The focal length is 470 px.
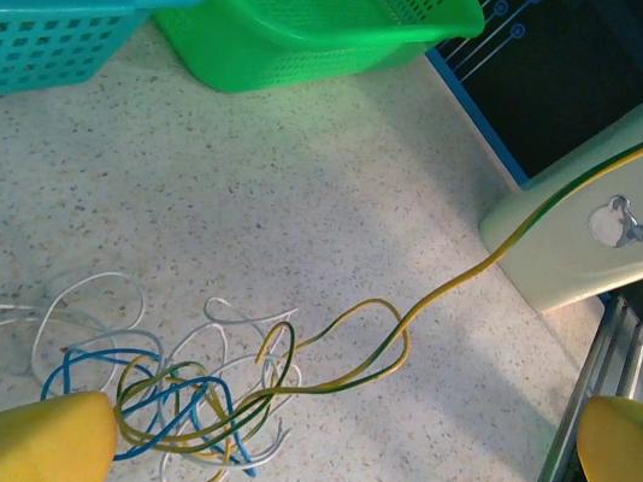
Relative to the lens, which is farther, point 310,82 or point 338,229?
point 310,82

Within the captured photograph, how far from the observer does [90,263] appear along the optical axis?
0.253 m

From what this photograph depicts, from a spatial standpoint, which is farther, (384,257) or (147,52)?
(384,257)

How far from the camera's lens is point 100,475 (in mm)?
91

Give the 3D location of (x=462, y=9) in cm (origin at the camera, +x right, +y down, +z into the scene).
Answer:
(15.5, -25.3, 50.7)

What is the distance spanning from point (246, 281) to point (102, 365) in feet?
0.321

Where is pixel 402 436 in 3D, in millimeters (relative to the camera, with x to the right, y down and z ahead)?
(56, 133, 314)

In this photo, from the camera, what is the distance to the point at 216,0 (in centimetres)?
26.9

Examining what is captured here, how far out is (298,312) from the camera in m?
0.314

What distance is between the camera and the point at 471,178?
0.529 m

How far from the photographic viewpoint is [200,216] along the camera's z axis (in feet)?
1.001

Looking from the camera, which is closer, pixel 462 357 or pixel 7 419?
pixel 7 419

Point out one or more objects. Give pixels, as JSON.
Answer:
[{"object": "yellow-green wire", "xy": [459, 280]}]

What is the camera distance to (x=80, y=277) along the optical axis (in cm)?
24.7

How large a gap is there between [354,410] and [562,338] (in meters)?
0.299

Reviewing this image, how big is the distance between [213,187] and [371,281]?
138 millimetres

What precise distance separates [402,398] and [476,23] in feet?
1.274

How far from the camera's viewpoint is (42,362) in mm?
221
